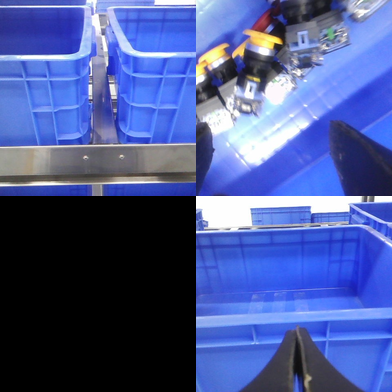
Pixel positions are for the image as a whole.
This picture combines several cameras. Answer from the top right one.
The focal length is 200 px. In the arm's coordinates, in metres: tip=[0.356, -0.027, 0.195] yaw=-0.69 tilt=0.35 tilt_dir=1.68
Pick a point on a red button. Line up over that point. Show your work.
Red button: at (265, 18)
Going straight down, the gripper lands at: (294, 104)
Error right in the image ≈ -0.028 m
Error up in the image ≈ 0.094 m
Image right, in the arm's axes = (cos(yaw), sin(yaw)) = (cos(-0.69), sin(-0.69)) = (0.771, -0.637)
Image up, in the arm's axes = (-sin(yaw), cos(yaw)) = (0.637, 0.771)
Move = error right × image right + error up × image up = -0.028 × (0.771, -0.637) + 0.094 × (0.637, 0.771) = (0.038, 0.090) m
New position = tip + move = (0.356, -0.027) + (0.038, 0.090) = (0.394, 0.063) m
Length of the move = √(0.038² + 0.090²) = 0.098 m
Lined up before the move (within 0.02 m)? 0.098 ≥ 0.02, so no
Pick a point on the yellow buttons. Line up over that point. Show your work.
Yellow buttons: at (260, 44)
Going straight down, the gripper lands at: (294, 104)
Error right in the image ≈ -0.026 m
Error up in the image ≈ 0.066 m
Image right, in the arm's axes = (cos(yaw), sin(yaw)) = (cos(-0.69), sin(-0.69)) = (0.771, -0.637)
Image up, in the arm's axes = (-sin(yaw), cos(yaw)) = (0.637, 0.771)
Move = error right × image right + error up × image up = -0.026 × (0.771, -0.637) + 0.066 × (0.637, 0.771) = (0.022, 0.067) m
New position = tip + move = (0.356, -0.027) + (0.022, 0.067) = (0.378, 0.040) m
Length of the move = √(0.022² + 0.067²) = 0.071 m
Lined up before the move (within 0.02 m)? 0.071 ≥ 0.02, so no
